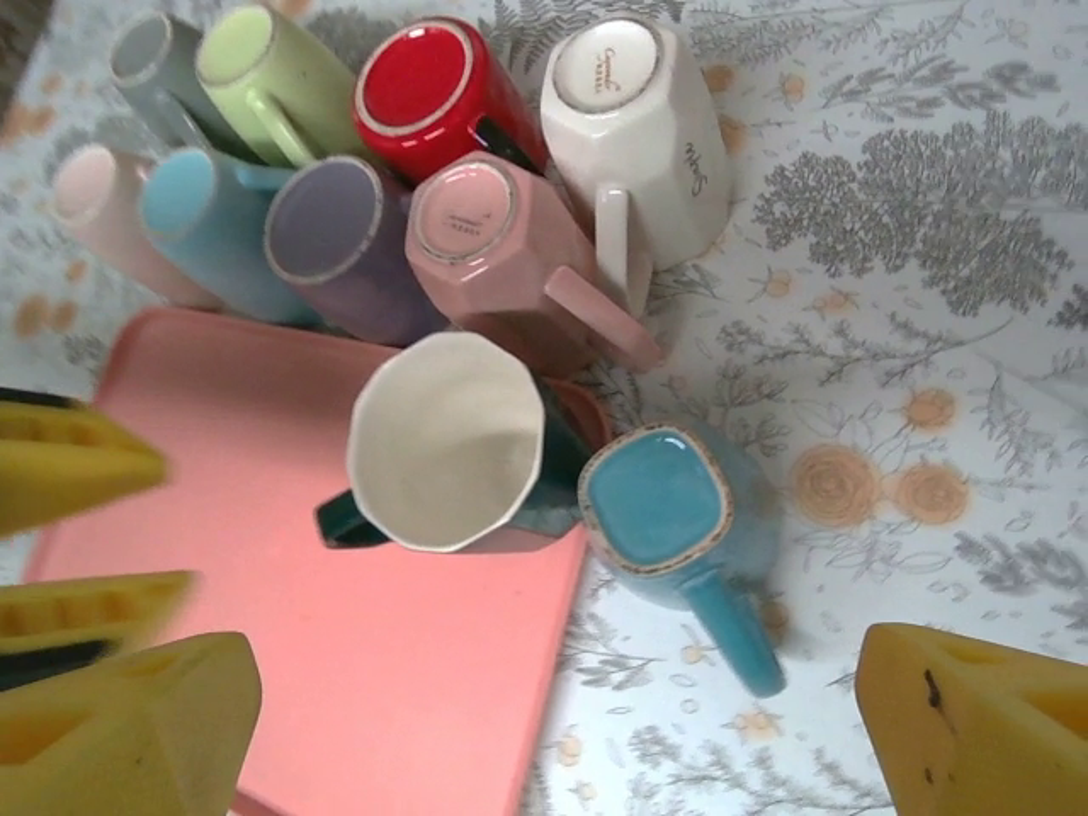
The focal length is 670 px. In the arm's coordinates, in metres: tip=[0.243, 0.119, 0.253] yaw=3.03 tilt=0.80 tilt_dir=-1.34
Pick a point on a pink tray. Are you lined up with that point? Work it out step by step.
Pink tray: pixel (405, 662)
Spot straight below the gripper: (701, 631)
Gap right in the image ~ -0.165 m
Gap up in the image ~ -0.016 m
Image right, in the arm's axes = (cos(yaw), sin(yaw)) = (cos(3.03), sin(3.03)) = (-0.994, 0.111)
Image up, in the arm's axes = (-sin(yaw), cos(yaw)) = (-0.111, -0.994)
Move = gap right * image right + gap up * image up = -0.165 * (-0.994, 0.111) + (-0.016) * (-0.111, -0.994) = (0.166, -0.002) m
Goal = tip + move = (0.243, 0.119) + (0.166, -0.002) = (0.409, 0.117) m
Length of the move = sqrt(0.166**2 + (-0.002)**2) = 0.166 m
Lined up (within 0.02 m)? 0.166 >= 0.02, so no
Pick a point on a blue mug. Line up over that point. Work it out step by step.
Blue mug: pixel (206, 203)
Spot straight below the gripper: (701, 631)
Gap right in the image ~ -0.232 m
Gap up in the image ~ 0.213 m
Image right, in the arm's axes = (cos(yaw), sin(yaw)) = (cos(3.03), sin(3.03)) = (-0.994, 0.111)
Image up, in the arm's axes = (-sin(yaw), cos(yaw)) = (-0.111, -0.994)
Move = gap right * image right + gap up * image up = -0.232 * (-0.994, 0.111) + 0.213 * (-0.111, -0.994) = (0.207, -0.237) m
Goal = tip + move = (0.243, 0.119) + (0.207, -0.237) = (0.450, -0.118) m
Length of the move = sqrt(0.207**2 + (-0.237)**2) = 0.315 m
Lined up to begin with (within 0.02 m)? 0.315 >= 0.02, so no
